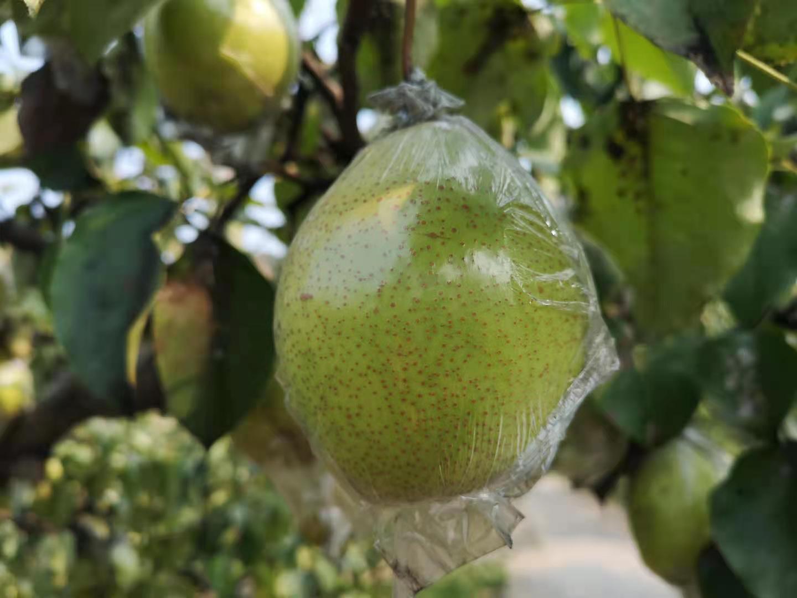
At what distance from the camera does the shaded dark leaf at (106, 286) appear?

45 cm

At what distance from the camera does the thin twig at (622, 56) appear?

45 cm

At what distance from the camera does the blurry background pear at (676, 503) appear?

53 cm

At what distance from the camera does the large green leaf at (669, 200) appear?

45 cm

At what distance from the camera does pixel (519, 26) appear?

48 cm

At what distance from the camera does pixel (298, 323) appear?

35 cm

